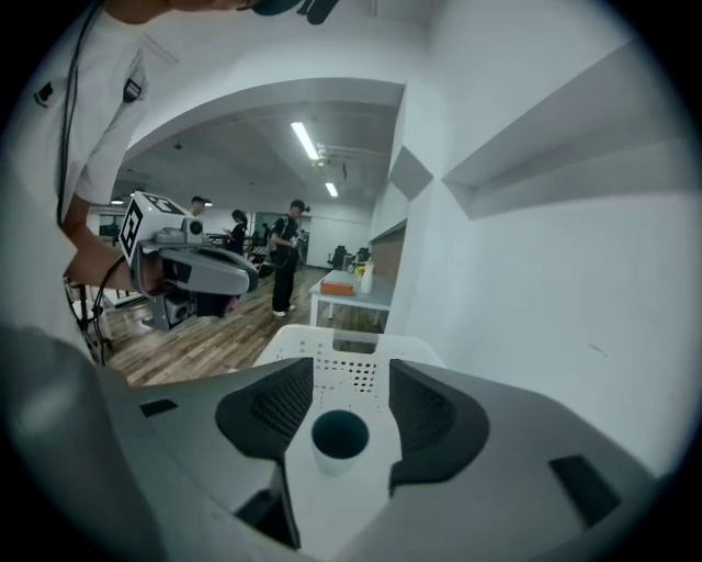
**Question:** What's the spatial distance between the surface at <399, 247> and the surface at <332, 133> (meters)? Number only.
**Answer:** 2.50

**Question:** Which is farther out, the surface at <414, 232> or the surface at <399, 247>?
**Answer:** surface at <399, 247>

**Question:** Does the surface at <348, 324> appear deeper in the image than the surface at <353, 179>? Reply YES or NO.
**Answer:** NO

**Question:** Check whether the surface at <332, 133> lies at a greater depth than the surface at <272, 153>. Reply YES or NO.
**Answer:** NO

